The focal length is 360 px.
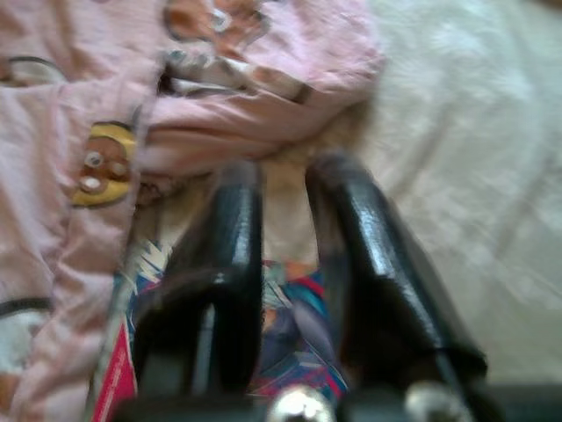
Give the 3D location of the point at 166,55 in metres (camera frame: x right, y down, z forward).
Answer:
(-0.111, -0.152, 0.348)

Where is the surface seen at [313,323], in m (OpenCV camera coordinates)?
(0.028, 0.092, 0.275)

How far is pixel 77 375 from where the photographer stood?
24.3 centimetres

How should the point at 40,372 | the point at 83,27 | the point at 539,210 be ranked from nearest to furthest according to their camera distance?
the point at 40,372, the point at 539,210, the point at 83,27

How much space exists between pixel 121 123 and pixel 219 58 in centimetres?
12.6

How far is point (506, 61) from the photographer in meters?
0.478

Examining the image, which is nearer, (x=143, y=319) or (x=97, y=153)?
(x=143, y=319)

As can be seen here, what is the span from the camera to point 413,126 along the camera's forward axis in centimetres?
40.6

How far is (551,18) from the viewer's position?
1.760ft

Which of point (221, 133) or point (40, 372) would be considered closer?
point (40, 372)

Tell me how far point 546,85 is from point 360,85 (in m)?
0.278

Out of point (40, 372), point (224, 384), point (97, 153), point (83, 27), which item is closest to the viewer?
point (224, 384)

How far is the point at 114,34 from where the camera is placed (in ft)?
1.465

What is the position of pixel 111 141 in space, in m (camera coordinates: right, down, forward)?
(-0.138, -0.055, 0.288)

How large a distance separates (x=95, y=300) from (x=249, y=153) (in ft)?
0.609

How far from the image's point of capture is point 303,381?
0.255m

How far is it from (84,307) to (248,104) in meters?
0.216

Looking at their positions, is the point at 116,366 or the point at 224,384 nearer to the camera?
the point at 224,384

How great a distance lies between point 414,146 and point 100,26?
42.1cm

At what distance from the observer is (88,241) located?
0.881ft

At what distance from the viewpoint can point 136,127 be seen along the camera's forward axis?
11.60 inches

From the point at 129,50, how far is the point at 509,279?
48.5 cm

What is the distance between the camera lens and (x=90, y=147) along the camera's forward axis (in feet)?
0.939
